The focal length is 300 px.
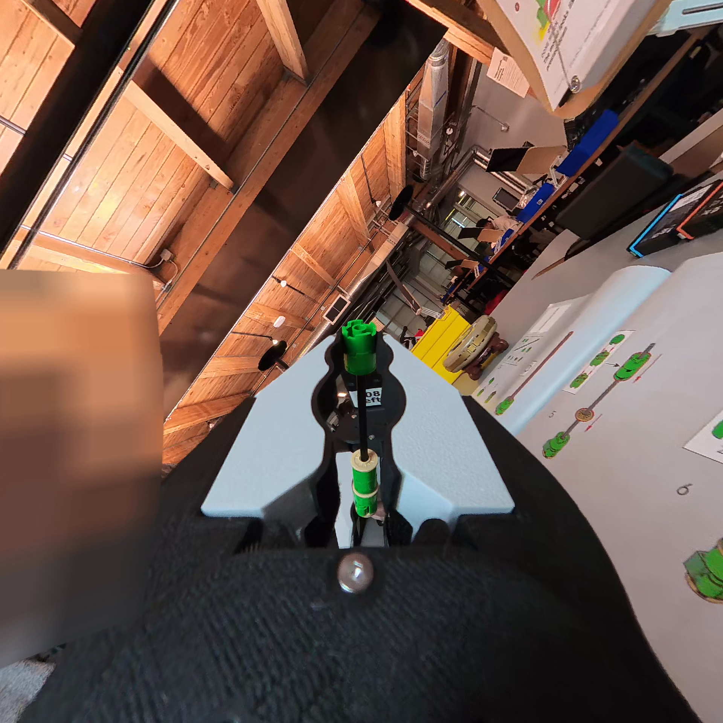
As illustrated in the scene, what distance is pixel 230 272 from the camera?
3172mm

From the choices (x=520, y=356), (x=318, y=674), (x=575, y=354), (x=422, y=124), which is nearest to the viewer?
(x=318, y=674)

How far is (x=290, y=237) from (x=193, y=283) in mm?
1156

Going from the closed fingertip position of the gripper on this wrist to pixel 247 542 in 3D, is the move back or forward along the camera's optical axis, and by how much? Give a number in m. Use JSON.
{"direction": "back", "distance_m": 0.094}

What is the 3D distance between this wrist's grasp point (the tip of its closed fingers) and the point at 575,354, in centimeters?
17.4

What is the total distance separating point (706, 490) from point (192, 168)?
3742 mm

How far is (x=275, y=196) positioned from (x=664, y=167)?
3.318m

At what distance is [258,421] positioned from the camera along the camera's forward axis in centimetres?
8.5

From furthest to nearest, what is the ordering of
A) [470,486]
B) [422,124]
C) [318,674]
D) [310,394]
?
1. [422,124]
2. [310,394]
3. [470,486]
4. [318,674]

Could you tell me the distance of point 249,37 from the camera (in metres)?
2.526

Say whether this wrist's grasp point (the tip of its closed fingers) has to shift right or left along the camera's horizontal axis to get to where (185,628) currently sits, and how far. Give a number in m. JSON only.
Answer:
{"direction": "left", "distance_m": 0.024}

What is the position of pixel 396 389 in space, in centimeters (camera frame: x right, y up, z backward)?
(1.1, -0.9, -9.9)

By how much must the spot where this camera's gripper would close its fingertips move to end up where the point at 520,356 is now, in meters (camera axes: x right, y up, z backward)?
(0.189, -0.007, -0.203)

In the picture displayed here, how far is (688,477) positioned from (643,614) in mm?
50

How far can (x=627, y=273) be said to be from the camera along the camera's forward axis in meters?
0.225

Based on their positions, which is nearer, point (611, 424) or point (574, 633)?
point (574, 633)

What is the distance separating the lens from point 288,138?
301.8 centimetres

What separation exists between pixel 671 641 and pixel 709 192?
0.968 feet

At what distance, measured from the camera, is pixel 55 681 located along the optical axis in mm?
43

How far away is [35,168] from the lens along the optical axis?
1681 mm

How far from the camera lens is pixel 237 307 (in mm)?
3189

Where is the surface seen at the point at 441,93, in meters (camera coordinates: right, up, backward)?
(1.078, 3.606, -4.088)

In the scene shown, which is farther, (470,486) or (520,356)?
(520,356)

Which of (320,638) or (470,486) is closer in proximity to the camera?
(320,638)

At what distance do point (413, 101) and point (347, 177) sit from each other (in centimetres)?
169.2

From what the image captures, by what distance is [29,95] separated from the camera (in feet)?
5.818

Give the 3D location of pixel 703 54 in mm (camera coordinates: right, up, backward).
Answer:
(2147, 1927, -1901)
